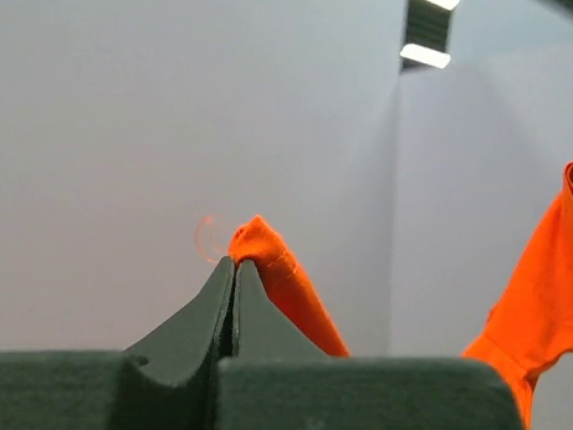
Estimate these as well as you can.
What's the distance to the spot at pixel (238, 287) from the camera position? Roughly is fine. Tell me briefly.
Depth: 116 millimeters.
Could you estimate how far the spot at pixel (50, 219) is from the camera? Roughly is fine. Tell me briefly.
Close to 585 millimeters.
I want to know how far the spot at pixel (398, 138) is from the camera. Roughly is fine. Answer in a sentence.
It's 1060 millimeters away.
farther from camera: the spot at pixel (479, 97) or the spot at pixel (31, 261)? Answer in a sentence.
The farther one is the spot at pixel (479, 97).
